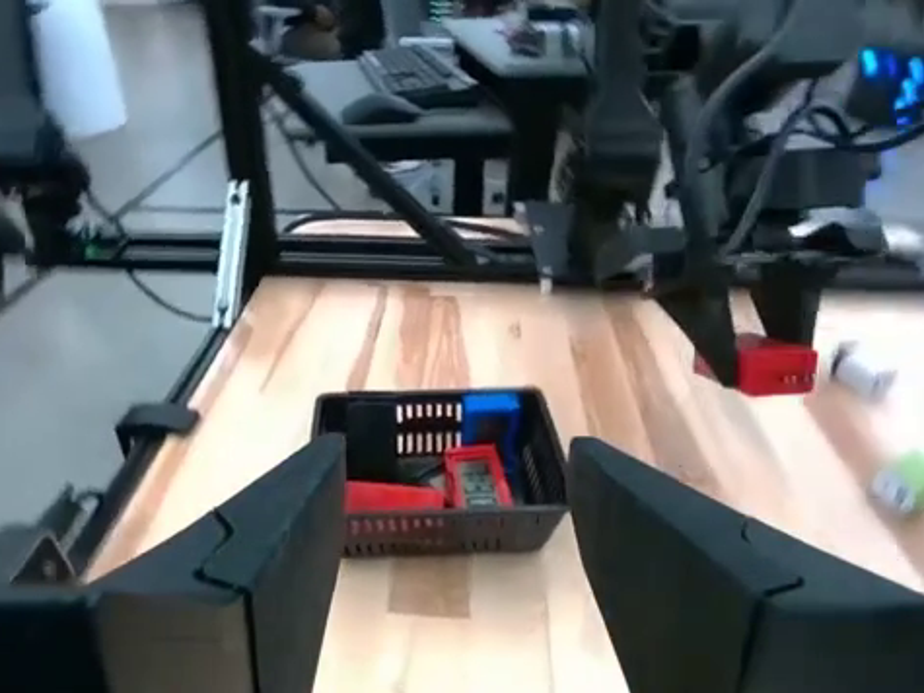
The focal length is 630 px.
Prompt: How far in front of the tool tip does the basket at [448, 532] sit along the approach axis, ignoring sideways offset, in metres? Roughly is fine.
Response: about 0.21 m

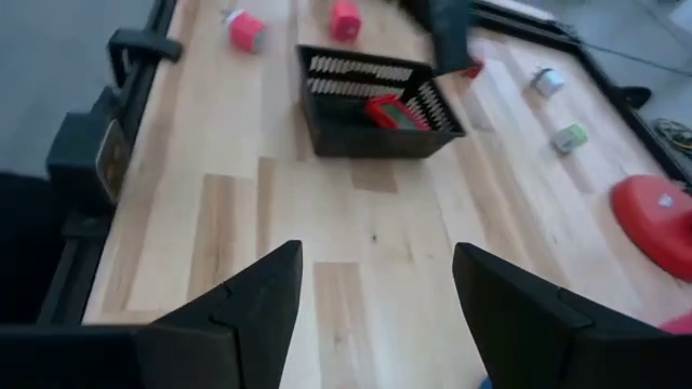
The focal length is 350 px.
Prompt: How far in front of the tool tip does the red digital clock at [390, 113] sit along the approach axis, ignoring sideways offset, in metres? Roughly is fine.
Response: about 0.28 m

